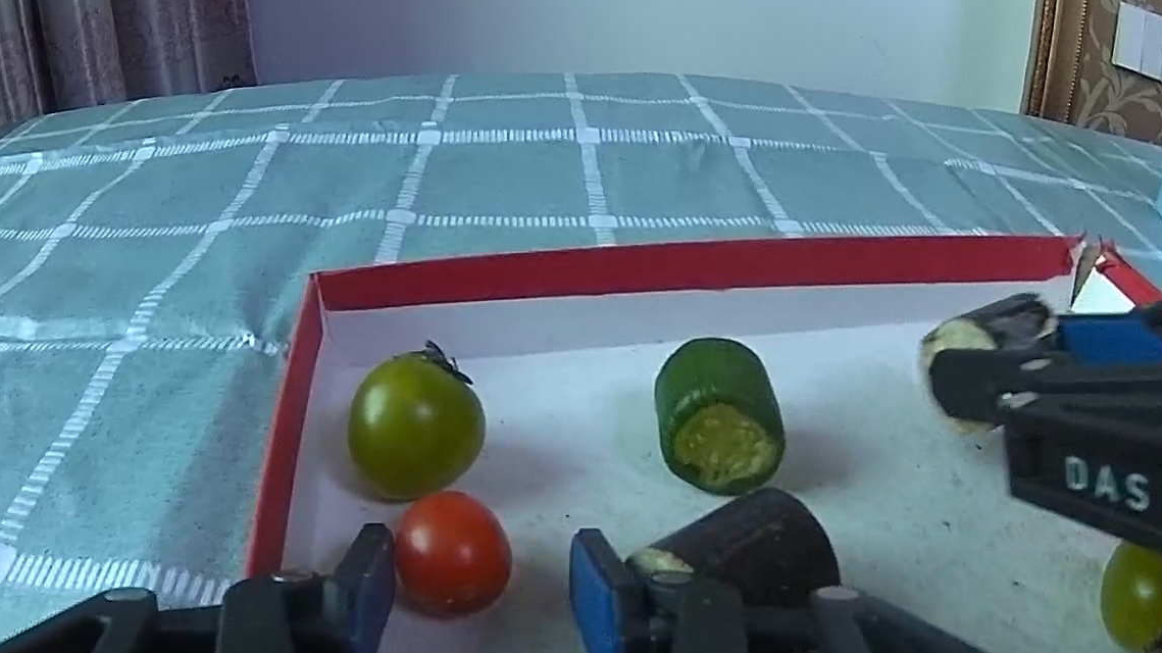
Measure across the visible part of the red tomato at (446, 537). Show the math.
Real size ≈ 2.6 cm
Edges: (432, 494), (472, 613)
Apparent size = √((472 - 432)² + (613 - 494)²) = 126 px
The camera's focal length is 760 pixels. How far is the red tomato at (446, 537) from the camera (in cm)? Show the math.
Distance from the camera = focal length · real size / apparent size = 760 · 2.6 / 126 = 15.7 cm
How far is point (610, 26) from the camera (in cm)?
102.4
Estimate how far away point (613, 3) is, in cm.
100.3
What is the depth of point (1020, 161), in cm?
43.4
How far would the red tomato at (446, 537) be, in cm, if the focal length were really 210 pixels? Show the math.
Distance from the camera = focal length · real size / apparent size = 210 · 2.6 / 126 = 4.3 cm
